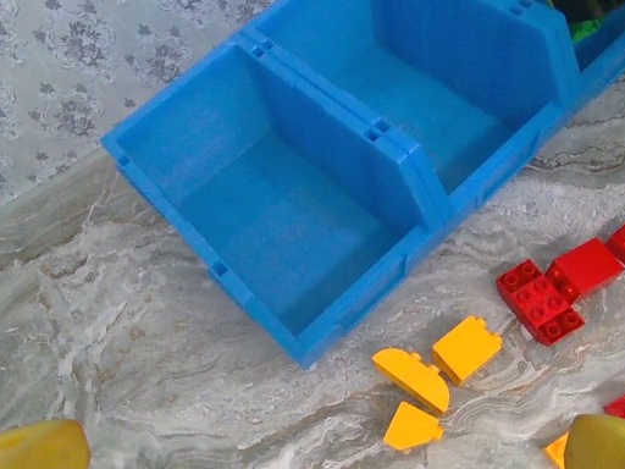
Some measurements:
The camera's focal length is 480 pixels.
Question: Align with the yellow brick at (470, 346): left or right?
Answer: My answer: right.

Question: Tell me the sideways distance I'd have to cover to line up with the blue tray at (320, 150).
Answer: My estimate is 0.1 in to the left.

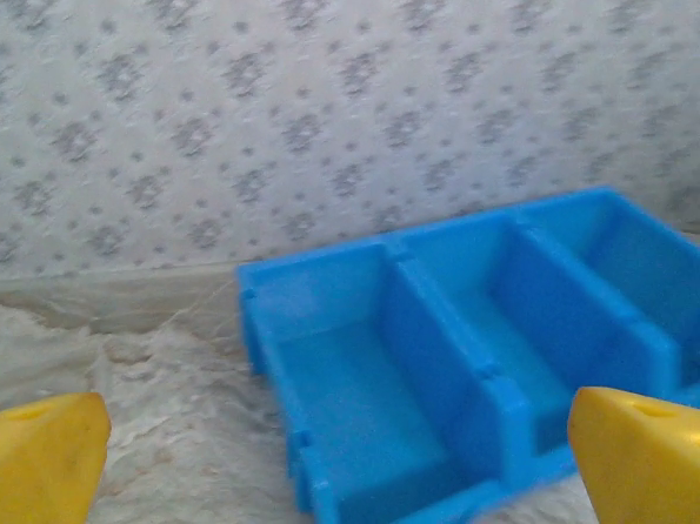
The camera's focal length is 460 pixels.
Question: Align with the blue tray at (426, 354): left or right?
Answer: My answer: right.

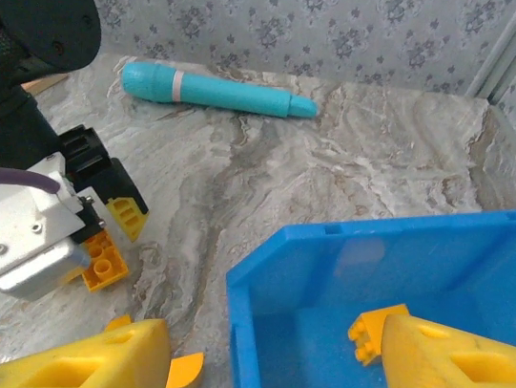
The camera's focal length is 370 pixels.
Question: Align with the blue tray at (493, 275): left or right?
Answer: My answer: right.

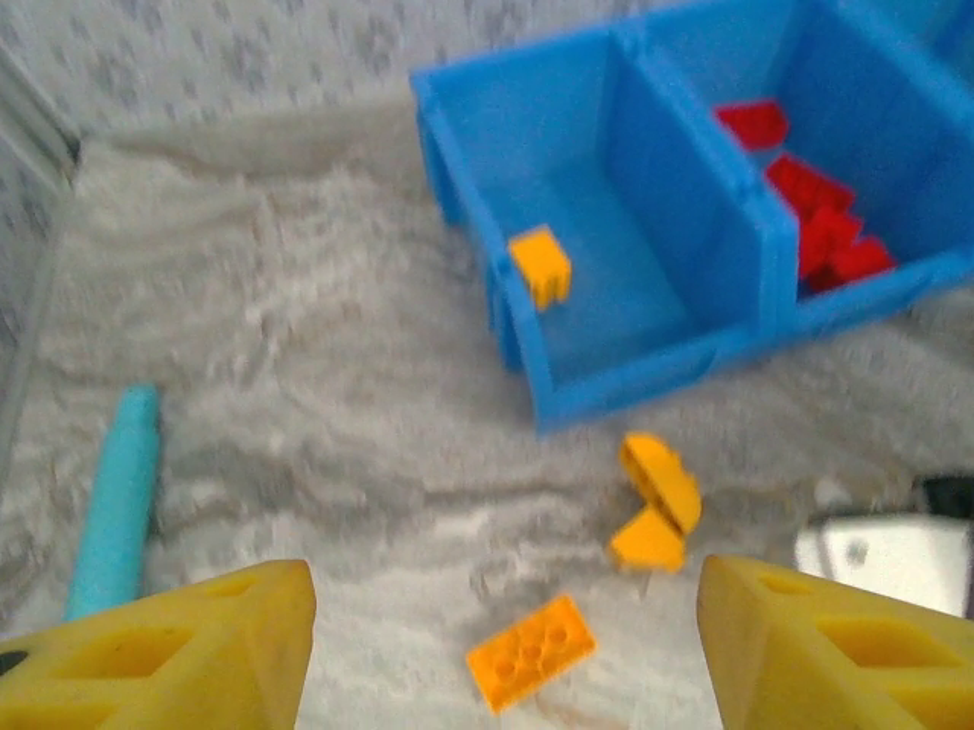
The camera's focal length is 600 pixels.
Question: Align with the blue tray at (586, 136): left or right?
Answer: My answer: right.

